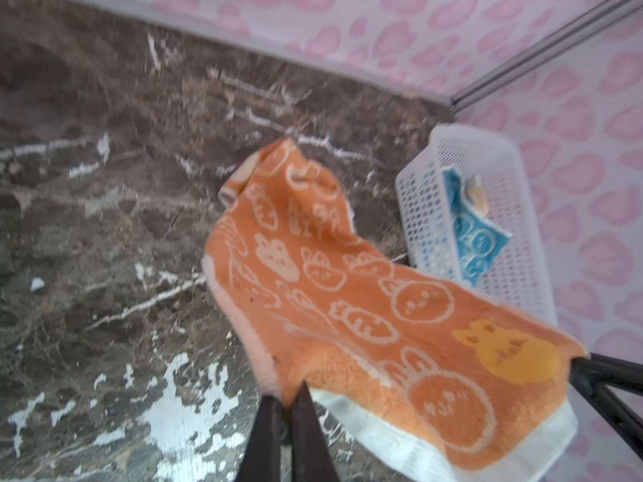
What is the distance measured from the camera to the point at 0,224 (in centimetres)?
21.6

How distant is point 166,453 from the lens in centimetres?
26.9

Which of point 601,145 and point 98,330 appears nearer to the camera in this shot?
point 98,330

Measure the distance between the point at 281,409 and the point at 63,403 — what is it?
0.920ft

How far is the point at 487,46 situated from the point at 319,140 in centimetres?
39.0

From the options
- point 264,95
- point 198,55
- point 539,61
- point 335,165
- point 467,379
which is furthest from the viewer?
point 539,61

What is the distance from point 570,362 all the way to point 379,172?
367mm

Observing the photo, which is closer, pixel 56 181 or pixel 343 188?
pixel 56 181

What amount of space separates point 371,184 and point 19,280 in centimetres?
46.4

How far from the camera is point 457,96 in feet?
2.323

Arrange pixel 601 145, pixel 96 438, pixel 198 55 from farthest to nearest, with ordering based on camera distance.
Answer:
pixel 601 145 > pixel 198 55 > pixel 96 438

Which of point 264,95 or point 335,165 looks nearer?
point 264,95

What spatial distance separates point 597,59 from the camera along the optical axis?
556 mm

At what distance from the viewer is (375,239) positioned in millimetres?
478

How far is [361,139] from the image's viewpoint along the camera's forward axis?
0.496m

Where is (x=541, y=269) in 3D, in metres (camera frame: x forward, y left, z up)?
(0.552, -0.379, -0.046)

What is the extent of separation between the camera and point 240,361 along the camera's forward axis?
32.4cm

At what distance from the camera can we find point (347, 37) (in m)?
0.466

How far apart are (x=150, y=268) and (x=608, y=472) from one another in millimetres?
842

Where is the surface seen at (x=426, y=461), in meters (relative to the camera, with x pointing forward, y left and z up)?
(0.115, -0.039, -0.079)

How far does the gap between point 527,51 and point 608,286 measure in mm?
434

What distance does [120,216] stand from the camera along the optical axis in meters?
0.271

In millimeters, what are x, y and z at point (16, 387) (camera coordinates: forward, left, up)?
(210, 261, -118)
